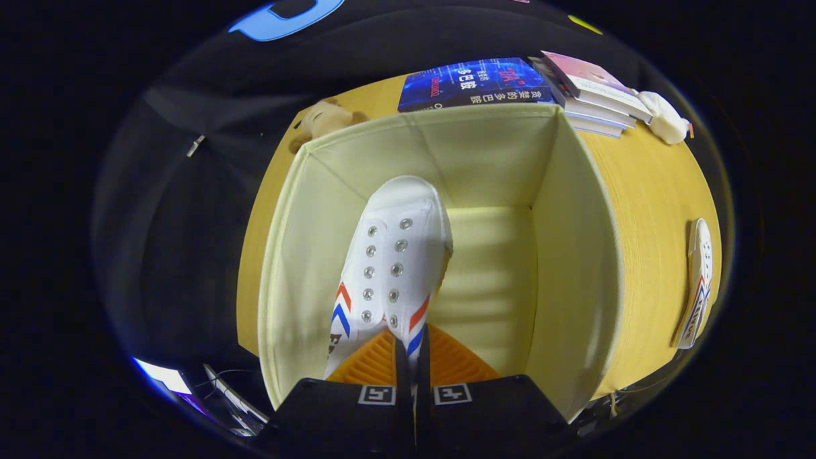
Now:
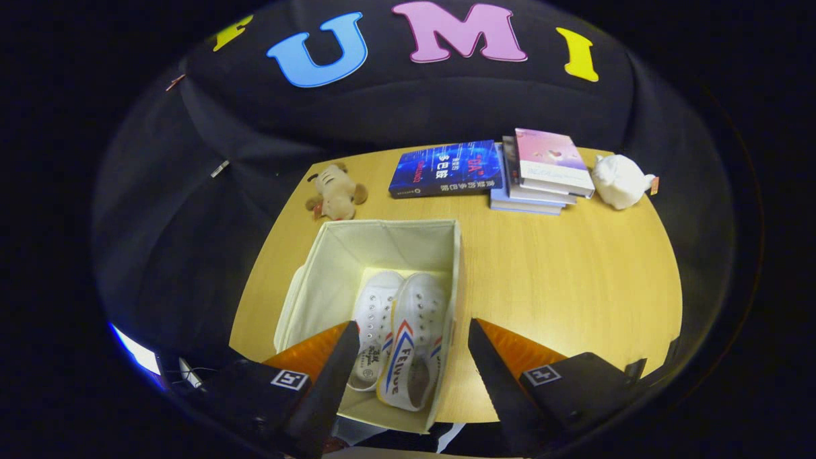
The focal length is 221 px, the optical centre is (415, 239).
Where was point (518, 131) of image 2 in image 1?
[545, 53]
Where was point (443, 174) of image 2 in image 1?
[470, 85]
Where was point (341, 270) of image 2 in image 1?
[346, 222]
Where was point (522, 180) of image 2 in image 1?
[576, 92]
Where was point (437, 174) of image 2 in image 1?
[462, 86]
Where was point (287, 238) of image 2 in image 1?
[277, 197]
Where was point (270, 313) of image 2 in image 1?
hidden
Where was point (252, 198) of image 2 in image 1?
[239, 166]
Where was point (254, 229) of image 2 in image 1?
[247, 198]
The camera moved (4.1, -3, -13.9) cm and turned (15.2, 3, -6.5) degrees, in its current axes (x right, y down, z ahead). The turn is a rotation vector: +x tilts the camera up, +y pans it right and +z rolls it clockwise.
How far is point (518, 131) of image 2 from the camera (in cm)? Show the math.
Same point in image 1: (545, 53)
Lens distortion: too large to triangulate
Depth ~ 48.7 cm
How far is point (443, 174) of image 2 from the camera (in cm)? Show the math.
Same point in image 1: (470, 85)
Lens distortion: too large to triangulate
Depth ~ 47.9 cm
